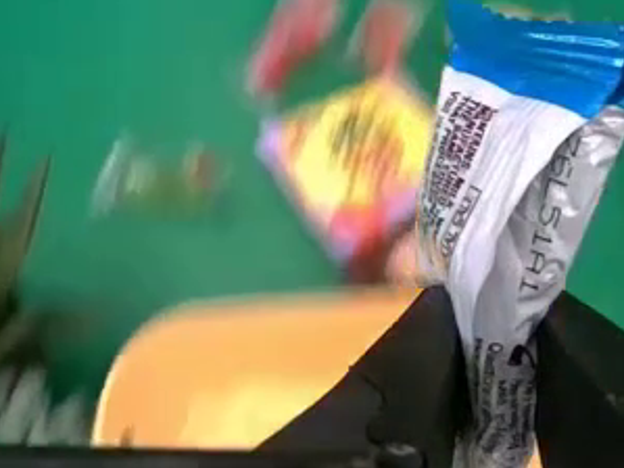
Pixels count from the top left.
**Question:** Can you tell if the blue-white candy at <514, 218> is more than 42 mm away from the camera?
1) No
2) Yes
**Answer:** 2

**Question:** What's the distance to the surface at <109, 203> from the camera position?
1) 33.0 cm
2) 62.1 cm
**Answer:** 1

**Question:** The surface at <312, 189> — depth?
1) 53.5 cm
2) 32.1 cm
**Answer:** 2

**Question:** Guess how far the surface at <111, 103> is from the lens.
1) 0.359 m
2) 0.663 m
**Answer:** 1

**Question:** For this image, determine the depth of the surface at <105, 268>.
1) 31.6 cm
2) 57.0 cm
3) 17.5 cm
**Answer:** 1

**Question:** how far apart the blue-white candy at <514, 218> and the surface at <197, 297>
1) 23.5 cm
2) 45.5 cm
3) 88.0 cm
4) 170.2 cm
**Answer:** 1

